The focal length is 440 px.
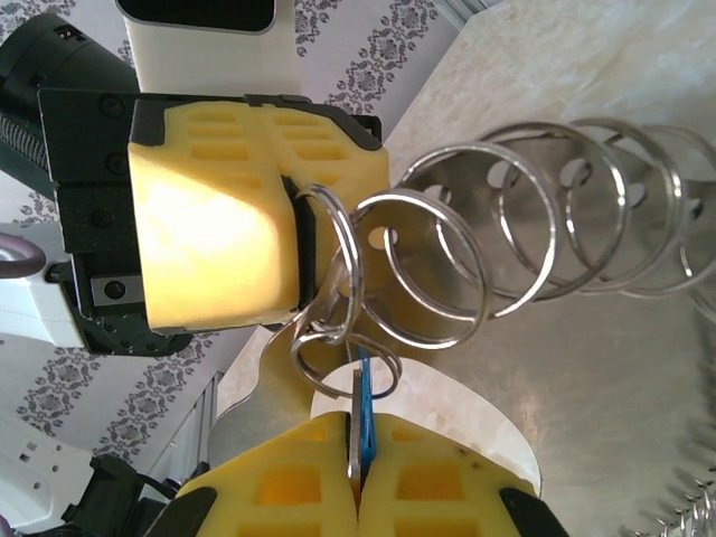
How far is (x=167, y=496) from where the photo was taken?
1.544 ft

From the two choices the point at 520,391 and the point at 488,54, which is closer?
the point at 520,391

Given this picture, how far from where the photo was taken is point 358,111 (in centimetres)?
70.8

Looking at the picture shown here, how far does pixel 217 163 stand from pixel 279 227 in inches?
0.79

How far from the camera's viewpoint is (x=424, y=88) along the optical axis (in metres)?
0.661

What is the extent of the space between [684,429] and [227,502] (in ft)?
0.591

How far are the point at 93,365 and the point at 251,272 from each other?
0.774 metres

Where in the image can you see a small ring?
[324, 364]

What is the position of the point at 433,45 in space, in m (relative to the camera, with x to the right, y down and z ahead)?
(0.122, -0.370, 0.709)

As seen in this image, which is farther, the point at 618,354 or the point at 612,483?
the point at 618,354

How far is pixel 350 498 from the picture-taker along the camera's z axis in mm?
62

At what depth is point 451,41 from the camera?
71.6cm

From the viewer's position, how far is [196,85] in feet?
0.419

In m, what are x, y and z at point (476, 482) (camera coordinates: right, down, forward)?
(0.017, 0.031, 0.064)

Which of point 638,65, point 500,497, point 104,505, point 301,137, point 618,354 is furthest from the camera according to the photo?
point 104,505

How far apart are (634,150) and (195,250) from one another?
272mm

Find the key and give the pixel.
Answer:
[364,408]

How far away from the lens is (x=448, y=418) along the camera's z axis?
0.268m

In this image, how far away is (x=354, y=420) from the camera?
8.2 cm
